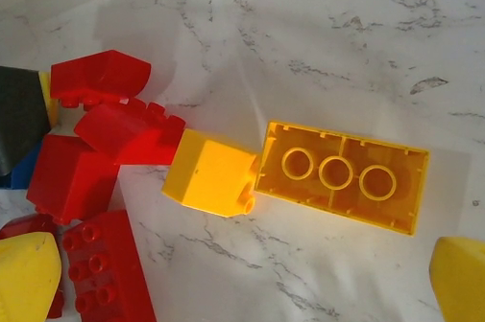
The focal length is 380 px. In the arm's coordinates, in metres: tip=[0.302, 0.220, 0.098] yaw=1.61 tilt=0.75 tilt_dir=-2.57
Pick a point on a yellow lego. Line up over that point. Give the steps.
Yellow lego: at (361, 178)
Going straight down, the gripper lands at: (328, 224)
Offset right in the picture ≈ 0.019 m
Offset up in the picture ≈ 0.020 m
Picture right, in the arm's axes = (cos(yaw), sin(yaw)) = (cos(1.61), sin(1.61)) = (-0.039, 0.999)
Picture up, in the arm's axes = (-sin(yaw), cos(yaw)) = (-0.999, -0.039)
Move = offset right × picture right + offset up × picture up = 0.019 × (-0.039, 0.999) + 0.020 × (-0.999, -0.039) = (-0.021, 0.018) m
Target = tip + move = (0.302, 0.220) + (-0.021, 0.018) = (0.281, 0.238) m
Length of the move = √((-0.021)² + 0.018²) = 0.028 m
Lined up before moving (within 0.02 m)? 0.028 ≥ 0.02, so no
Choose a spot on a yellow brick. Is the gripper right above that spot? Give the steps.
Yellow brick: at (211, 173)
Going straight down, the gripper lands at: (328, 224)
Offset right in the picture ≈ -0.044 m
Offset up in the picture ≈ 0.023 m
Picture right, in the arm's axes = (cos(yaw), sin(yaw)) = (cos(1.61), sin(1.61)) = (-0.039, 0.999)
Picture up, in the arm's axes = (-sin(yaw), cos(yaw)) = (-0.999, -0.039)
Move = offset right × picture right + offset up × picture up = -0.044 × (-0.039, 0.999) + 0.023 × (-0.999, -0.039) = (-0.021, -0.045) m
Target = tip + move = (0.302, 0.220) + (-0.021, -0.045) = (0.281, 0.175) m
Length of the move = √((-0.021)² + (-0.045)²) = 0.050 m
Lined up (within 0.02 m)? 0.050 ≥ 0.02, so no
